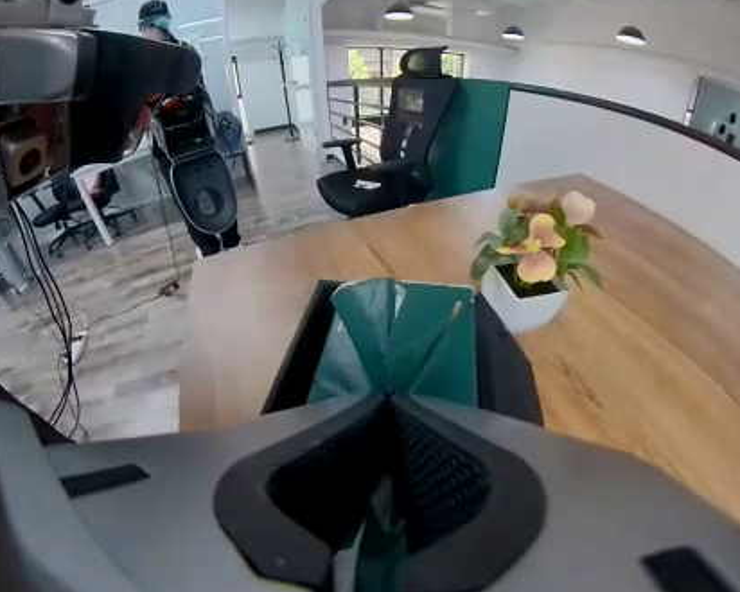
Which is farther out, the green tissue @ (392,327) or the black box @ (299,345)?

the black box

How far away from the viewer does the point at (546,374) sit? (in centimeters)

23.6 centimetres

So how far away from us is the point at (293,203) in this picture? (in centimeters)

234.8 centimetres

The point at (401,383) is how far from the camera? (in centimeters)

12.6 centimetres

